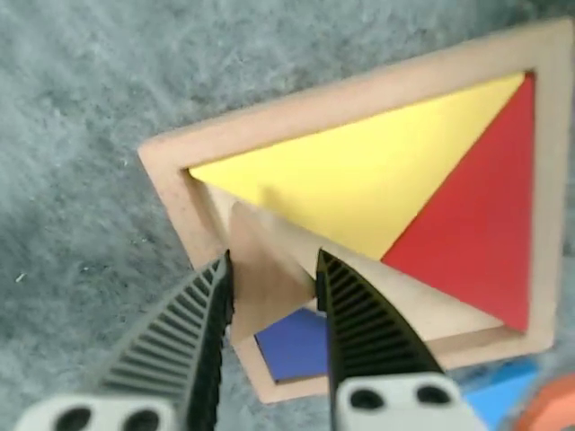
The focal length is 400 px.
<question>What's the camera's distance to the surface at x=342, y=186?</question>
<answer>13.2 centimetres</answer>
<question>How much distance lies between the surface at x=130, y=136 and the surface at x=508, y=38, point to point?</question>
<answer>11.8 centimetres</answer>
<question>Checking: how far is the tray near x=177, y=192 from the surface at x=33, y=190?</question>
<answer>5.4 centimetres</answer>
<question>the camera and the tray near x=177, y=192 more than 20 centimetres apart? Reply YES or NO.</question>
<answer>NO</answer>
<question>Please tell me whether the surface at x=432, y=176 or the surface at x=10, y=338 is farther from the camera.</question>
<answer>The surface at x=10, y=338</answer>
<question>What depth would a depth sensor at the camera report for the surface at x=33, y=190?</question>
<answer>14.4 centimetres</answer>
<question>From this vantage point, how far off is the surface at x=483, y=155?</question>
<answer>12.7 centimetres</answer>
